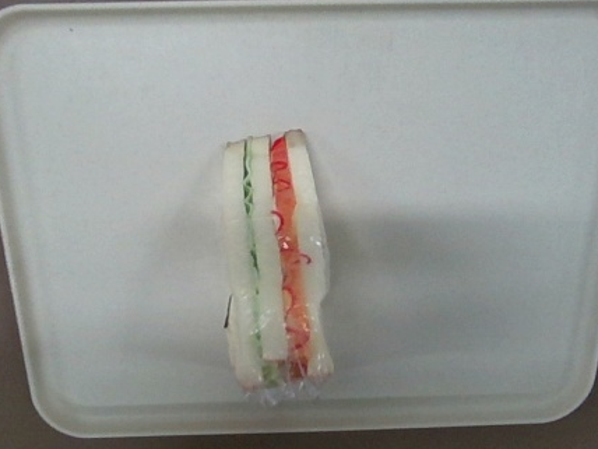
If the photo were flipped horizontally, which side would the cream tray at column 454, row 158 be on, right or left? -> left
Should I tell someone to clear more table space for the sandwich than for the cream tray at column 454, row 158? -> no
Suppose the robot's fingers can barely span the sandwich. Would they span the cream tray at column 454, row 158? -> no
